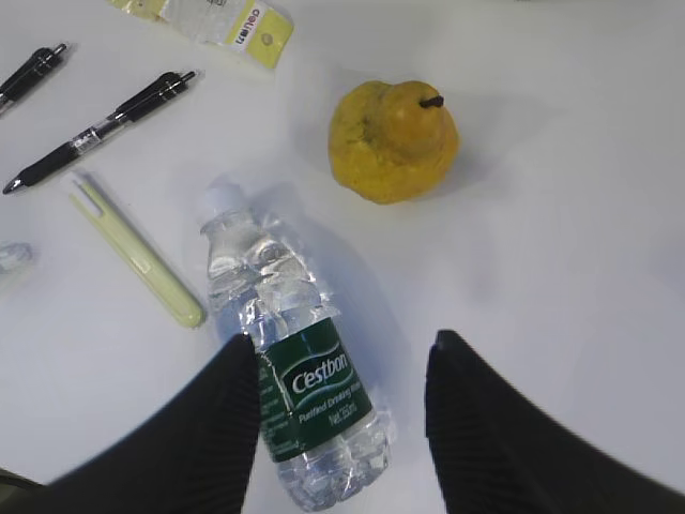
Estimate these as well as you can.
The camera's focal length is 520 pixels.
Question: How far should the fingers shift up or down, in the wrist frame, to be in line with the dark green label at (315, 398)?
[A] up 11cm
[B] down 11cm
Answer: [B]

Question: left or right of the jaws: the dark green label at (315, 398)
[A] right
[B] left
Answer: [B]

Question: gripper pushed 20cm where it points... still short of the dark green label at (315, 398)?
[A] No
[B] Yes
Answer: [A]

